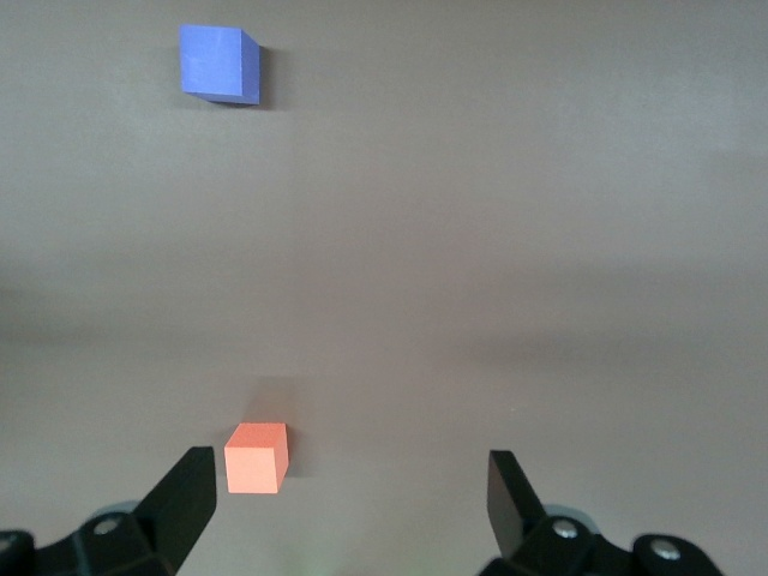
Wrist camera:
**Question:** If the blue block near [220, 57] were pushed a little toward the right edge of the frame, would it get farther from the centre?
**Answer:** no

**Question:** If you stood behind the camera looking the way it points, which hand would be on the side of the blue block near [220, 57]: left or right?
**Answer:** left

